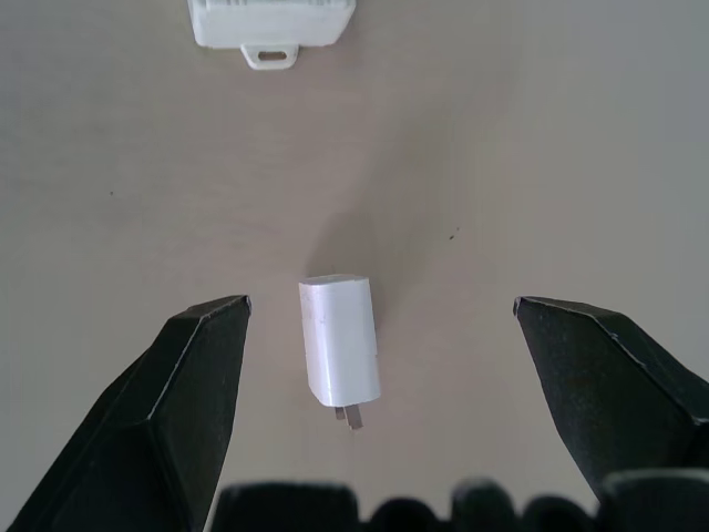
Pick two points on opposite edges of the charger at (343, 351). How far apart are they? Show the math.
True span ≈ 2.7 cm
Edges: (306, 356), (377, 348)
Apparent span = √((377 − 306)² + (356 − 348)²) = 71 px
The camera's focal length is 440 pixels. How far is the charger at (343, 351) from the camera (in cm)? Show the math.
Depth = focal length × true span ÷ apparent span = 440 × 2.7 ÷ 71 = 16.7 cm
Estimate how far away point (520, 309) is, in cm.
10.5
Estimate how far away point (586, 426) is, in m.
0.078
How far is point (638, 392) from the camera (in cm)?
6.6
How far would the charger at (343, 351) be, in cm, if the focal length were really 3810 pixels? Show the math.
Depth = focal length × true span ÷ apparent span = 3810 × 2.7 ÷ 71 = 144.9 cm
